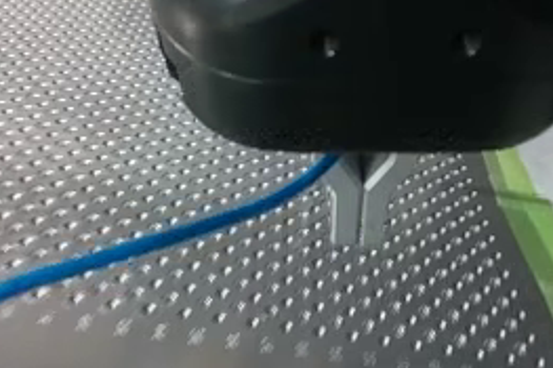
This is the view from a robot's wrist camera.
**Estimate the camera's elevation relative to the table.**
The lens's height over the table is 10.8 inches.

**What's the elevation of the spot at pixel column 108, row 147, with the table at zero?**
Measured up from the table, the spot at pixel column 108, row 147 is at 0.0 inches.

